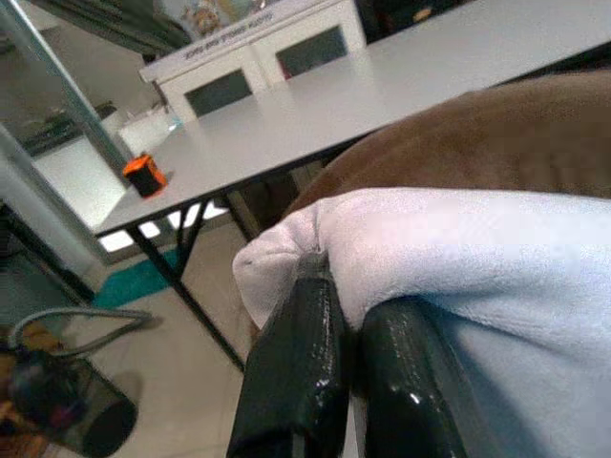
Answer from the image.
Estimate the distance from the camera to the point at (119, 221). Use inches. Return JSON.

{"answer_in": 34.4}

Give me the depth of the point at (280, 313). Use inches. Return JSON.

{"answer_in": 2.8}

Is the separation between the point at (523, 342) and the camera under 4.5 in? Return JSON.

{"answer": true}

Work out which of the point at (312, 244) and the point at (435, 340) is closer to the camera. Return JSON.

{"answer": "point at (435, 340)"}

